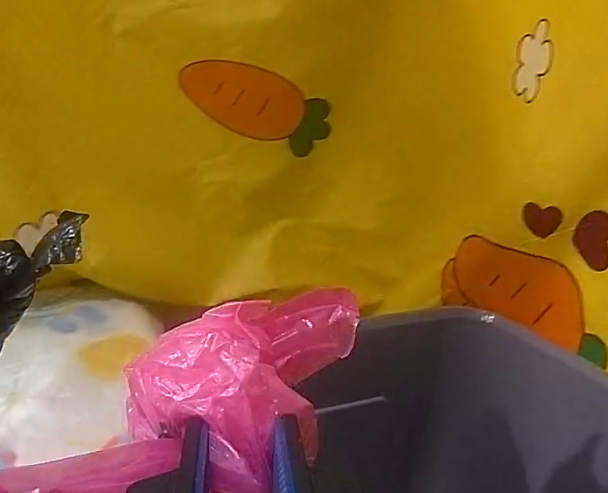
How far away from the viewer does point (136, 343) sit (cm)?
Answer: 44.4
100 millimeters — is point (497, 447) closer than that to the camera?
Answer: no
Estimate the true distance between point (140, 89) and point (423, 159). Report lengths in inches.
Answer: 11.9
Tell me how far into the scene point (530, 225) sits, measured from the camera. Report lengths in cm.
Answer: 42.8
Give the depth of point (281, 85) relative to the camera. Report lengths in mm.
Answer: 553
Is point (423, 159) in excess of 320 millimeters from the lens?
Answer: yes
